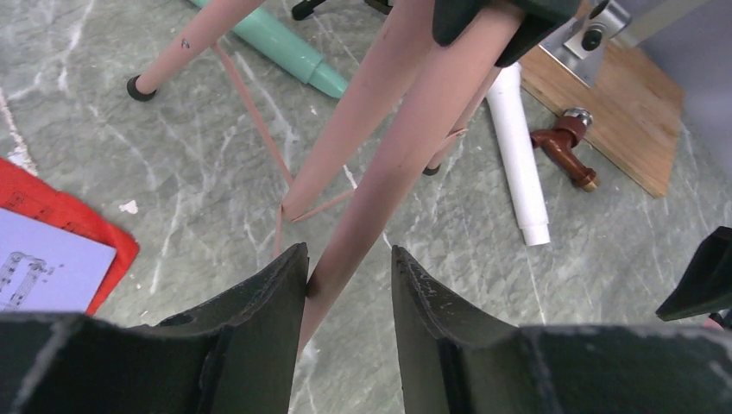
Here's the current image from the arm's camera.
In a horizontally flipped print of this photo, which half, right or left, should you tell a friend to check for the red page at column 28, row 197?
right
Suppose a haze effect is added that grows stronger toward the top of the picture; which of the white page at column 54, row 263 or the red page at column 28, row 197 looks hazier?
the red page
